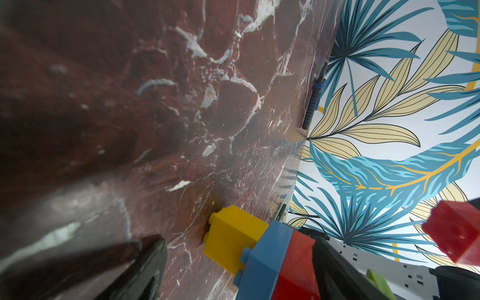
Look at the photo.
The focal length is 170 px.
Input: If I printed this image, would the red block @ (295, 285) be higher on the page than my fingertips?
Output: No.
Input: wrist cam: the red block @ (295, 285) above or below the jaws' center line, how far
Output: Offset is 0.6 in down.
